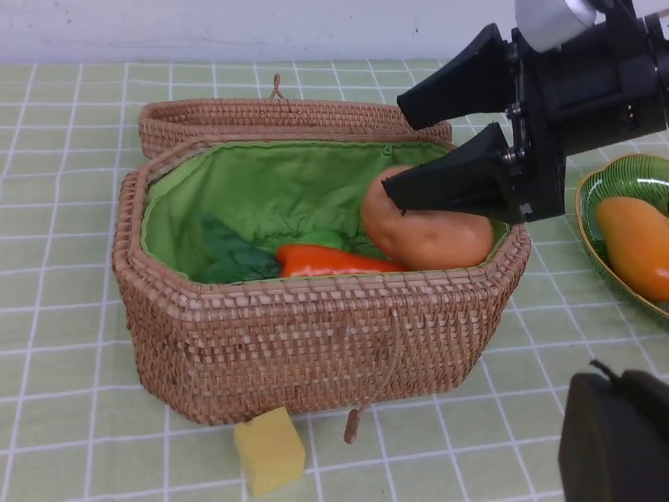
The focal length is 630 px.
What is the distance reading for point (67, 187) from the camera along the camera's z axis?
1.921 feet

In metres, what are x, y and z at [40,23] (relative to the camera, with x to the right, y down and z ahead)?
(-0.316, -0.246, 0.703)

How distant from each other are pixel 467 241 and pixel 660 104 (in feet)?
0.47

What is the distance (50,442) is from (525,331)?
36.7 centimetres

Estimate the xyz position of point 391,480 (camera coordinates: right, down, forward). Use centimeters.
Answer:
(3.8, 15.3, 41.7)

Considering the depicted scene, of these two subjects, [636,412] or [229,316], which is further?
[229,316]

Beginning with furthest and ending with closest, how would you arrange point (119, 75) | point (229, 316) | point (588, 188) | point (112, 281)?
point (119, 75)
point (588, 188)
point (112, 281)
point (229, 316)

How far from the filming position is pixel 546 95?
1.001ft

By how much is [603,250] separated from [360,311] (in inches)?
12.54

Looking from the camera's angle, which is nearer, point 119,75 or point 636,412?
point 636,412

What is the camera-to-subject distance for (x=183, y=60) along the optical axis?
0.77 meters

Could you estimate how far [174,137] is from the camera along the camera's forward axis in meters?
0.50

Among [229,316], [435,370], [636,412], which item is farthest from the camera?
[435,370]

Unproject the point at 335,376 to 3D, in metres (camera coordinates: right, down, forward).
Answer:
(0.001, 0.081, 0.407)

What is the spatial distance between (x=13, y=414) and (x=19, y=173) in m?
0.26

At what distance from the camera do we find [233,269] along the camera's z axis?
17.80 inches

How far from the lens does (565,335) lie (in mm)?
532

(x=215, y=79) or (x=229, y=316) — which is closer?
(x=229, y=316)

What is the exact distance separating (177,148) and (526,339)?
1.043ft

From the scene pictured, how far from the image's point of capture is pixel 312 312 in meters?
0.36

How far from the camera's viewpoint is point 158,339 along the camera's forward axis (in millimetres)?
366

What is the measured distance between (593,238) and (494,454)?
251mm

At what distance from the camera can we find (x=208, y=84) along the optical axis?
745 millimetres
